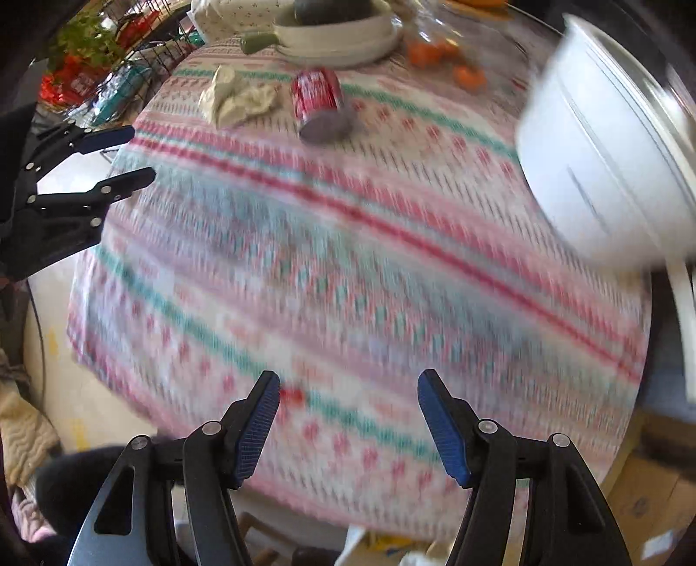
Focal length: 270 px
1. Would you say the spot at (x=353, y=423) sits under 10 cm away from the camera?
No
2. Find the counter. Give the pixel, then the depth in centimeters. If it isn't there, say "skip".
(x=392, y=269), 21.4 cm
